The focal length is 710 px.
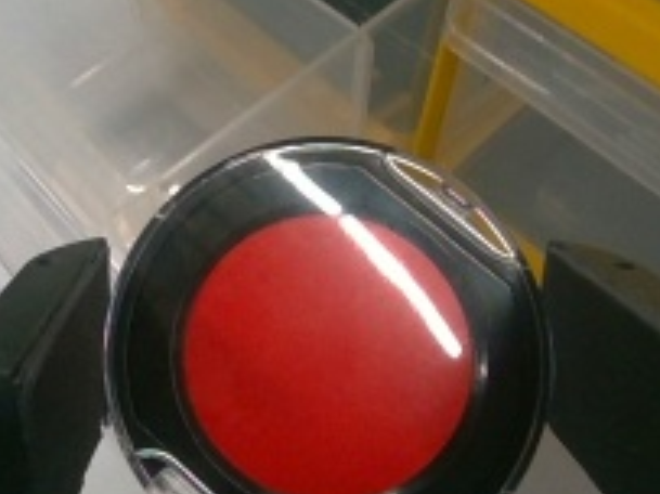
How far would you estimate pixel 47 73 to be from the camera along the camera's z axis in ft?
0.83

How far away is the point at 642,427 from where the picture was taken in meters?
0.08

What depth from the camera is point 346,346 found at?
3.25 inches

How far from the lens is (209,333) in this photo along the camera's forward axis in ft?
0.27

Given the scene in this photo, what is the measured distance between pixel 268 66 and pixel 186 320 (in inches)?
6.75

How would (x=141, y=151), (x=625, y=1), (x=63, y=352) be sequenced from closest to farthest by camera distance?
(x=63, y=352) < (x=625, y=1) < (x=141, y=151)

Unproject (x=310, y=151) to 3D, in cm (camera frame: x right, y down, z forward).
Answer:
(-0.3, -1.2, 8.7)

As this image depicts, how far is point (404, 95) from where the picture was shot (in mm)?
207

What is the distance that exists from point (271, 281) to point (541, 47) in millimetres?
113

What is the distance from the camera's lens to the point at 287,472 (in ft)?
0.26

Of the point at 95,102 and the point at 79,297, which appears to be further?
the point at 95,102

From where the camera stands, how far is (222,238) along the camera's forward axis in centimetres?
8.4

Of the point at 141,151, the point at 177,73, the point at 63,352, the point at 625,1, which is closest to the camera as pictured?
the point at 63,352

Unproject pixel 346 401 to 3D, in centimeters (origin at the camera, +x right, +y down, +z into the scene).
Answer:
(0.2, 1.8, 8.1)

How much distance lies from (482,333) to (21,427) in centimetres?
5.1

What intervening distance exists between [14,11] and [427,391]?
0.21 metres

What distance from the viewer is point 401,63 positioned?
19.2 cm

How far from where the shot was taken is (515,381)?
8.3 cm

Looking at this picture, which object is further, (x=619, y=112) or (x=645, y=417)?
(x=619, y=112)

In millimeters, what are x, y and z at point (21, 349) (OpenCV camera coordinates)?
(-30, 10, 66)

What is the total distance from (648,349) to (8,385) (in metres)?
0.06

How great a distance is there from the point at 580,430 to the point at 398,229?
0.112 feet

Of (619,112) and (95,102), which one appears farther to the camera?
(95,102)
